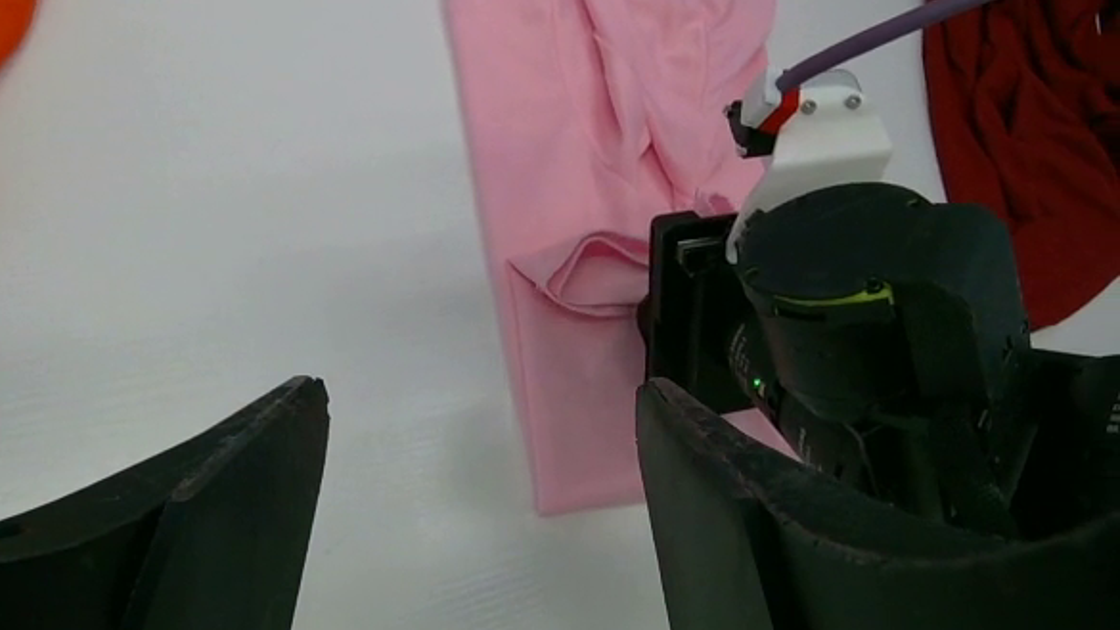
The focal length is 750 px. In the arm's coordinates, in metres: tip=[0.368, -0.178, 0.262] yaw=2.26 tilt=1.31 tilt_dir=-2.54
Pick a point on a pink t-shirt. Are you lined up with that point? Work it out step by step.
Pink t-shirt: at (604, 69)
Where the gripper would land, going straight down: (352, 531)
Error right in the picture ≈ 0.142 m
Error up in the picture ≈ 0.303 m
Picture right, in the arm's axes = (cos(yaw), sin(yaw)) = (cos(2.26), sin(2.26)) = (-0.636, 0.772)
Picture up, in the arm's axes = (-sin(yaw), cos(yaw)) = (-0.772, -0.636)
Move = error right · picture right + error up · picture up = 0.142 · (-0.636, 0.772) + 0.303 · (-0.772, -0.636) = (-0.324, -0.083) m
Target = tip + move = (0.368, -0.178) + (-0.324, -0.083) = (0.044, -0.261) m
Length of the move = √((-0.324)² + (-0.083)²) = 0.334 m
Lined up (within 0.02 m)? 0.334 ≥ 0.02, so no
